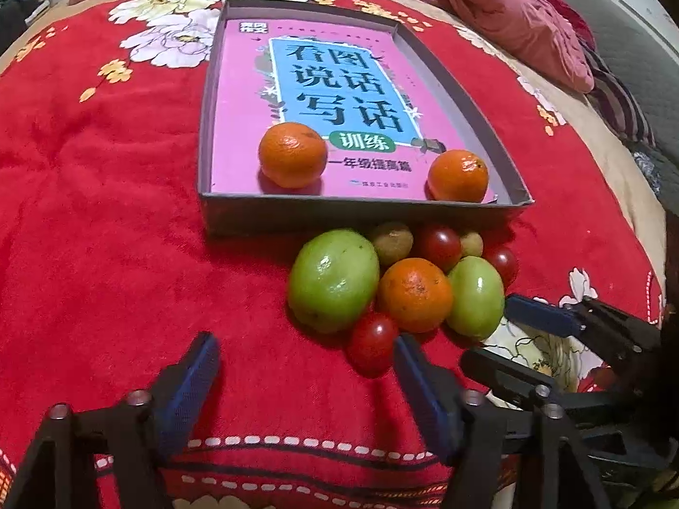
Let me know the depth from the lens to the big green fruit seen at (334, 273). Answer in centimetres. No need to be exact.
13 centimetres

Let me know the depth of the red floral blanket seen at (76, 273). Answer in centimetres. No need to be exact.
13 centimetres

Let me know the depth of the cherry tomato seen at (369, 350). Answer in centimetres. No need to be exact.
14 centimetres

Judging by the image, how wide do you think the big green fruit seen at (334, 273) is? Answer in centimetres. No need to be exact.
4 centimetres

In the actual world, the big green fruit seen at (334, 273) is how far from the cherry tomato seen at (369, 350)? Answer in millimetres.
42 millimetres

